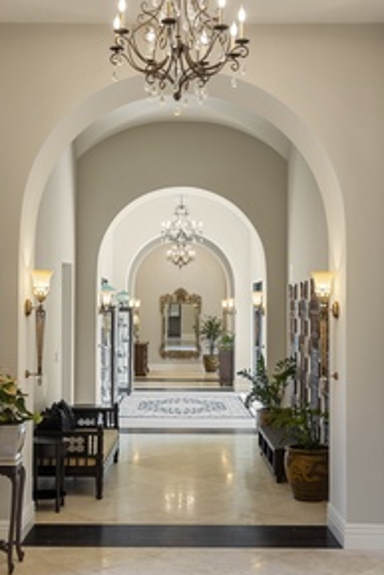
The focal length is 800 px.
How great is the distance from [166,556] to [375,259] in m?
2.83

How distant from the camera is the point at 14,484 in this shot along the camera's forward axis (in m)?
5.70

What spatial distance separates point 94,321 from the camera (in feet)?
41.4

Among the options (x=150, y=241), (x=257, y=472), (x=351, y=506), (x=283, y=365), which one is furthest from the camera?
(x=150, y=241)

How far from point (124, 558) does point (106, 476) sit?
298 cm

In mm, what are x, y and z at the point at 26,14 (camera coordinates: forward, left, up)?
(6153, 1293, 2134)

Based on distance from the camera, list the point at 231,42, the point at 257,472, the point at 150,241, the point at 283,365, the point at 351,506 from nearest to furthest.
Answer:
the point at 231,42
the point at 351,506
the point at 257,472
the point at 283,365
the point at 150,241

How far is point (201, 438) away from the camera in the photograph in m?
12.0

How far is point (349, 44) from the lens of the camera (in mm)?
6416

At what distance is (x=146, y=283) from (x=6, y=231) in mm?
21665

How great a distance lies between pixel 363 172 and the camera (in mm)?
6391

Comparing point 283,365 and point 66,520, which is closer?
point 66,520

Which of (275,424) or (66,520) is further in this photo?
(275,424)

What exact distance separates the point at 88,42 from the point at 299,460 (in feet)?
14.4

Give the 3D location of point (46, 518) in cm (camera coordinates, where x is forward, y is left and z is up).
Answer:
(724, 132, -209)

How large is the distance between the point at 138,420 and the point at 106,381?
51.1 inches

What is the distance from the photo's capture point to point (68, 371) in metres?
11.7

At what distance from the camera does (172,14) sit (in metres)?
4.59

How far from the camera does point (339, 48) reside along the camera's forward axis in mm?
6423

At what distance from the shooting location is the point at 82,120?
686 cm

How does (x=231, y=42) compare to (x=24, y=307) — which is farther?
(x=24, y=307)

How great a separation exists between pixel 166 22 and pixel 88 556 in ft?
13.1

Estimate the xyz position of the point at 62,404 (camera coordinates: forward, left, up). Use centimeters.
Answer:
(877, 142, -129)
